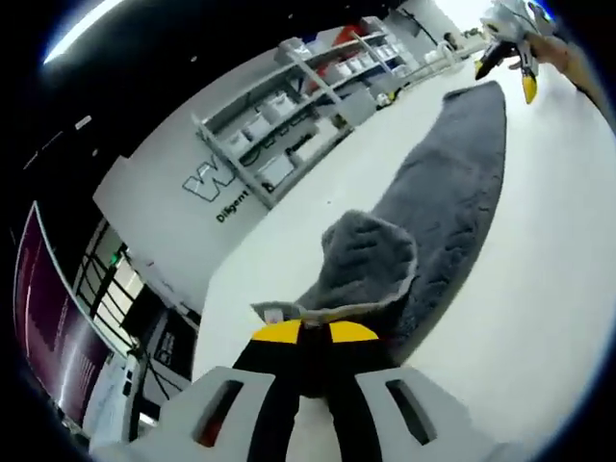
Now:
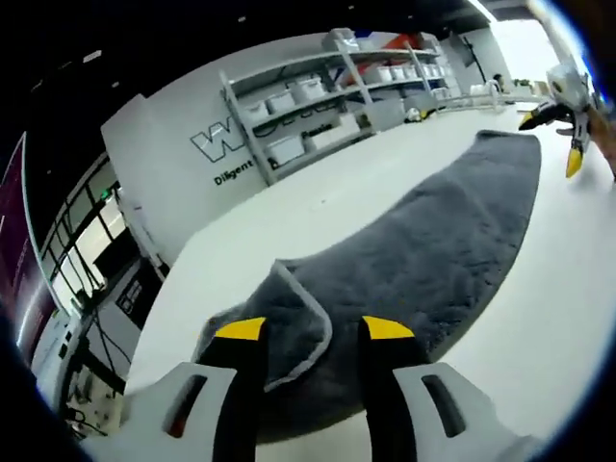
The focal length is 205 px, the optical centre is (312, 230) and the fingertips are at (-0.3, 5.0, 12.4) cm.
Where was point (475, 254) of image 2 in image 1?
[466, 192]
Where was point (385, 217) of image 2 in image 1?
[388, 192]
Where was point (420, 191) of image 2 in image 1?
[408, 163]
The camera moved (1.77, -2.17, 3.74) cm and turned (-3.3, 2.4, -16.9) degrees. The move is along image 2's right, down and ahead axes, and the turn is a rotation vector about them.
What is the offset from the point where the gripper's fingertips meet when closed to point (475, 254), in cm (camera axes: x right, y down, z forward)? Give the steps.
Match in image 1: (466, 192)
Lens distortion: too large to triangulate
Depth by eye ≈ 13.2 cm
Right of the camera ≈ 13.9 cm
Down from the camera ≈ 2.1 cm
From the fingertips = (right, down, depth) - fingertips = (13.9, 2.1, 13.2) - (-0.3, 5.0, 12.4) = (14.2, -2.9, 0.8) cm
Would closing now pinch that exact spot? no
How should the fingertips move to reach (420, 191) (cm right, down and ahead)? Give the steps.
Match in image 1: (408, 163)
Lens distortion: large, but it mostly cancels out here
Without the rotation = (408, 163) rotated by (3.3, -2.4, 16.9) degrees = (416, 181)
Disparity in y = 181 - 191 = -10 px
Pixels from centre = 181 - 230 = -49 px
Depth = (focal length × move down - pixels from centre × move ahead) / disparity = (205 × (-2.17) - (-49) × 3.74) / (-10) = (-444.85 - (-183.26)) / (-10) = -261.59 / (-10) = 26.2 cm
Right of the camera ≈ 15.5 cm
Down from the camera ≈ -5.6 cm
From the fingertips = (right, down, depth) - fingertips = (15.5, -5.6, 26.2) - (-0.3, 5.0, 12.4) = (15.8, -10.6, 13.8) cm
Would closing now pinch that exact spot? no
